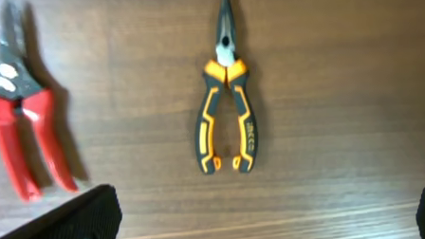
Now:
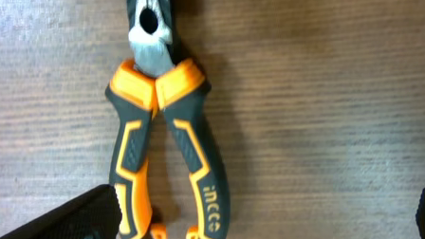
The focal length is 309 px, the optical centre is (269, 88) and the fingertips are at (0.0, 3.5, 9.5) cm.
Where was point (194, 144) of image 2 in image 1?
[243, 99]
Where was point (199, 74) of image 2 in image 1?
[246, 66]
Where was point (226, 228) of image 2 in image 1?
[256, 151]
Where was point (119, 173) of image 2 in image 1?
[204, 116]
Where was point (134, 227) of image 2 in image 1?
[207, 150]
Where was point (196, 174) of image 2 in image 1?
[243, 116]
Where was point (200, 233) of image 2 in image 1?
[243, 152]
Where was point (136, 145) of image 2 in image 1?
[214, 101]
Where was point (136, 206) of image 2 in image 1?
[210, 137]
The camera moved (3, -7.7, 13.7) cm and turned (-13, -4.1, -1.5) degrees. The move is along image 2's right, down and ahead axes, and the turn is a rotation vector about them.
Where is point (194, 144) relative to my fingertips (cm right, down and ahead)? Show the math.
Same point in image 1: (243, 99)
Lens distortion: small
Without the rotation = (243, 99) rotated by (13, 4.1, 1.5) degrees = (266, 28)
Shift in y = 28 - 144 = -116 px
Pixels from centre = 28 - 88 = -60 px
Depth = (focal length * move down - pixels from centre * move ahead) / shift = (309 * (-7.7) - (-60) * 13.7) / (-116) = (-2379.3 - (-822)) / (-116) = -1557.3 / (-116) = 13.4 cm
Right of the camera = (x - centre x) * depth / focal length = (194 - 269) * 13.4 / 309 = -3.3 cm
Down from the camera = (y - centre y) * depth / focal length = (144 - 88) * 13.4 / 309 = 2.4 cm
Offset = (right, down, depth) - fingertips = (-3.3, 2.4, 13.4) - (0.0, 3.5, 9.5) = (-3.3, -1.1, 3.9) cm
Between the fingers? no
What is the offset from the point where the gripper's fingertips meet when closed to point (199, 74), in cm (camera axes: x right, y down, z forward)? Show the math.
Same point in image 1: (246, 66)
Lens distortion: small
Without the rotation = (246, 66) rotated by (13, 4.1, 1.5) degrees = (269, -7)
Shift in y = -7 - 74 = -81 px
Pixels from centre = -7 - 88 = -95 px
Depth = (focal length * move down - pixels from centre * move ahead) / shift = (309 * (-7.7) - (-95) * 13.7) / (-81) = (-2379.3 - (-1301.5)) / (-81) = -1077.8 / (-81) = 13.3 cm
Right of the camera = (x - centre x) * depth / focal length = (199 - 269) * 13.3 / 309 = -3.0 cm
Down from the camera = (y - centre y) * depth / focal length = (74 - 88) * 13.3 / 309 = -0.6 cm
Offset = (right, down, depth) - fingertips = (-3.0, -0.6, 13.3) - (0.0, 3.5, 9.5) = (-3.0, -4.1, 3.8) cm
Between the fingers? no
